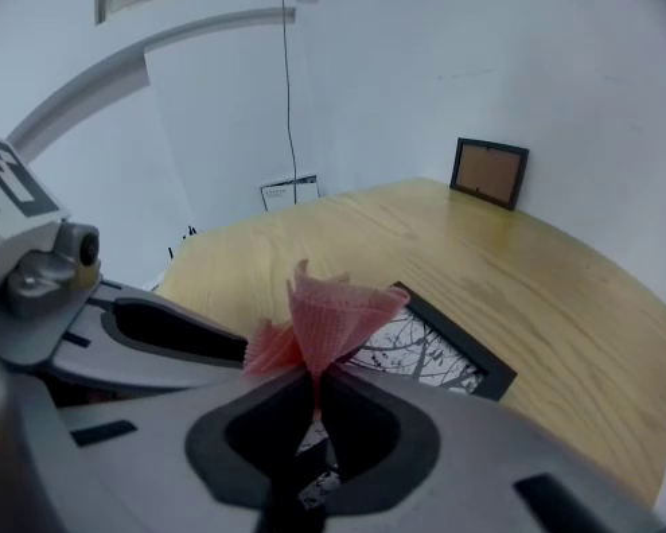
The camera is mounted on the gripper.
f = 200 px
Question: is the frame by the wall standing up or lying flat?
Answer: standing up

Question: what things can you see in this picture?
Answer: there's a pink cloth held in a gripper, a wooden table, two black frames, a hanging cord and white walls.

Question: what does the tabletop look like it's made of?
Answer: it looks like light wood with visible grain.

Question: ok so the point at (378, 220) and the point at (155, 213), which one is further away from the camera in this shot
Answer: The point at (155, 213) is farther.

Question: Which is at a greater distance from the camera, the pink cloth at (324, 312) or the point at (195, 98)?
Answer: It would be the point at (195, 98).

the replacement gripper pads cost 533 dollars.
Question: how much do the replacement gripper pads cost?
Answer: they cost 533 dollars.

